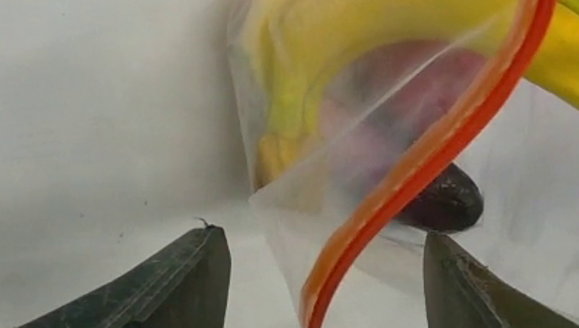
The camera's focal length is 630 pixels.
### does the spot at pixel (223,269) sit closer to the lens than the spot at pixel (553,305) does
True or false?
true

### Give the depth of the spot at pixel (236,17) relative to the camera. Use centimeters.
31.4

### Is the spot at pixel (32,275) less than 20 centimeters out from the lens? True or false?
false

### Camera-to-spot at pixel (175,223) range in centimeters?
29.1

### If I'm looking through this camera, how far away is the spot at pixel (400,269) in centimeters?
36.9

### How far is the spot at pixel (405,276) from where the picture was taken in centimeters?
37.3

### what is distance between the spot at pixel (175,223) and the spot at pixel (400,269)
Use centimeters.
14.6

